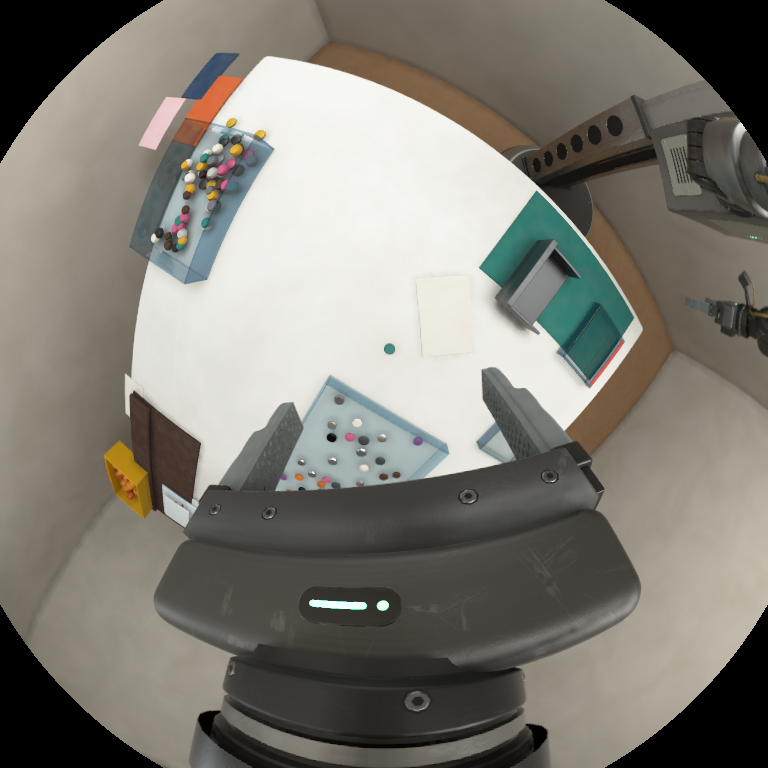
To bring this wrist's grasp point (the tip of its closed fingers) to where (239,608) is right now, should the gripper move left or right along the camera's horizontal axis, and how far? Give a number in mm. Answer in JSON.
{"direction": "left", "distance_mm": 31}

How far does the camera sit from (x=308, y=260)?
521 mm

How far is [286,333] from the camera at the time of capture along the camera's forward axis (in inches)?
23.43

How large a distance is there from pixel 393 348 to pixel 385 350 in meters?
0.02

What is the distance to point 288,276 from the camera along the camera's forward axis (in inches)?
21.12

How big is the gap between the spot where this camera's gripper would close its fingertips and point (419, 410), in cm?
53.1

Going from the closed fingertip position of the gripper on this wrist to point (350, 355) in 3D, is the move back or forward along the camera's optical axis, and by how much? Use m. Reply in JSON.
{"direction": "forward", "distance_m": 0.462}

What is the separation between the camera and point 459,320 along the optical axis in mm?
564

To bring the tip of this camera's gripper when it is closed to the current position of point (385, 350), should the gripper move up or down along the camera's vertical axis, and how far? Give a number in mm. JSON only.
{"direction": "up", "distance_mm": 85}

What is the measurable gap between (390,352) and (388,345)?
0.02 metres

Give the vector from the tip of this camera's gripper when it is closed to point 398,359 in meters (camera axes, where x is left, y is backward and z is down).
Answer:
(-0.032, -0.463, -0.066)

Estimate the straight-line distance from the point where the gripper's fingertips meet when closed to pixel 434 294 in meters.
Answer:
0.45

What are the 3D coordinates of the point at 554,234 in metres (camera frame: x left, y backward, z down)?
(-0.393, -0.459, -0.344)

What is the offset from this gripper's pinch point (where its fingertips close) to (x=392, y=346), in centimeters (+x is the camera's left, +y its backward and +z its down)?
(-1.7, -44.3, -9.4)

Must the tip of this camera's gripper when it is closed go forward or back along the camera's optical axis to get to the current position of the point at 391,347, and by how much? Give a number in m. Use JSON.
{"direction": "forward", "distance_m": 0.444}

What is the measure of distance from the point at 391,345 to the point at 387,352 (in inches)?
0.75

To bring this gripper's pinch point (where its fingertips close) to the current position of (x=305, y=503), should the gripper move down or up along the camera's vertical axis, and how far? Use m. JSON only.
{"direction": "down", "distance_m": 0.021}

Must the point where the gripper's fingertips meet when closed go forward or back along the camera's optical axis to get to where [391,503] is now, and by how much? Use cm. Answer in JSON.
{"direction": "back", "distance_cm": 9.4}

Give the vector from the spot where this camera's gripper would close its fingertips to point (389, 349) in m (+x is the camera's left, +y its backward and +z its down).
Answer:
(-0.011, -0.446, -0.088)

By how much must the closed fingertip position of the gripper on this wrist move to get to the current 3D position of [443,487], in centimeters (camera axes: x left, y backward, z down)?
(-1.2, 9.3, 1.5)
